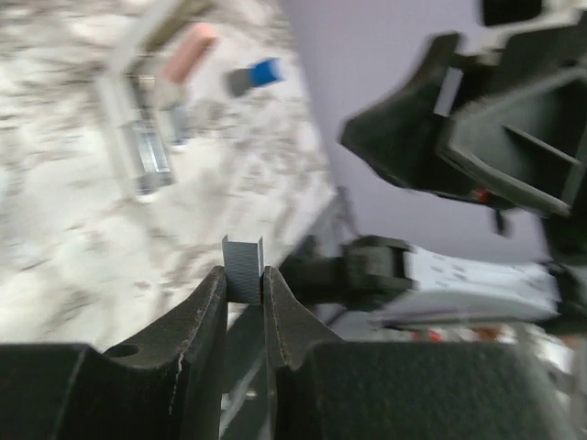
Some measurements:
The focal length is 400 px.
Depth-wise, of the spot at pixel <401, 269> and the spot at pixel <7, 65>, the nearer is the spot at pixel <7, 65>.
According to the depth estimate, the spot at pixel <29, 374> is 31 millimetres from the camera.
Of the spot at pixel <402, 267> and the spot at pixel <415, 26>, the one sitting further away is the spot at pixel <415, 26>.
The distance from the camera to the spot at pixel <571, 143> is 198 millimetres.
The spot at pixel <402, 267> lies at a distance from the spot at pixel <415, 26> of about 417 millimetres.
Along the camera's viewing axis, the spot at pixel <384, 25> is 673 millimetres out.
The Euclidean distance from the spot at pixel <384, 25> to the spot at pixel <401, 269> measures 429 millimetres.
